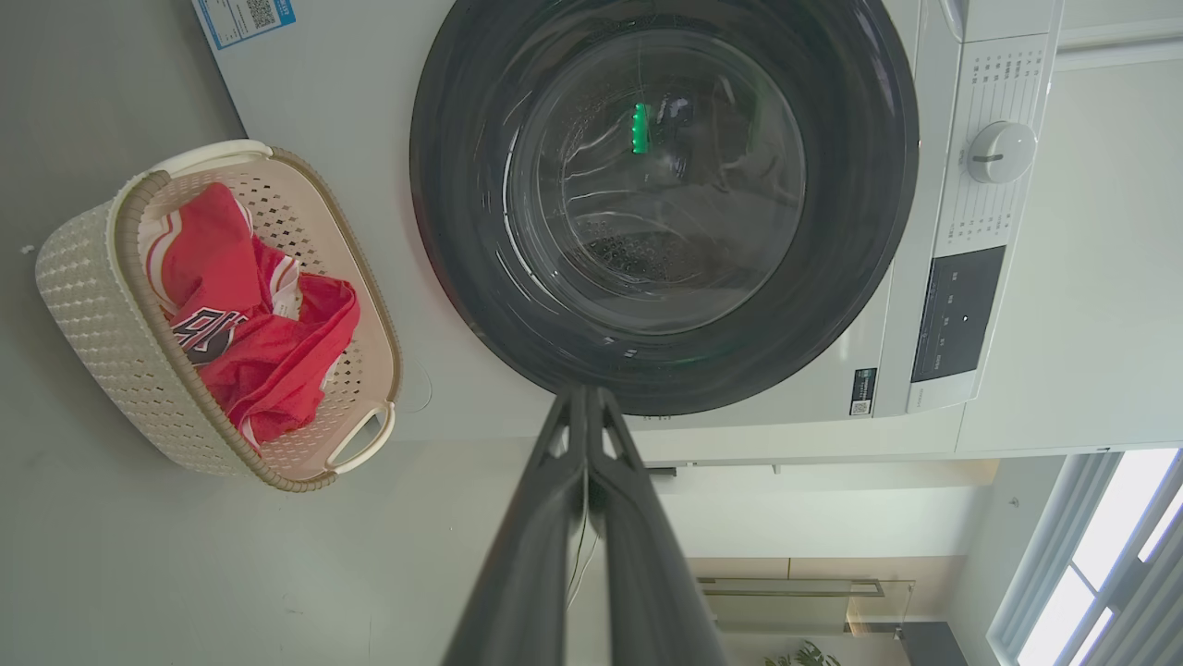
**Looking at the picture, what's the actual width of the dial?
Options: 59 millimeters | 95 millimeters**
59 millimeters

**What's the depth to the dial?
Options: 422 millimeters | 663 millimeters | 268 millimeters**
422 millimeters

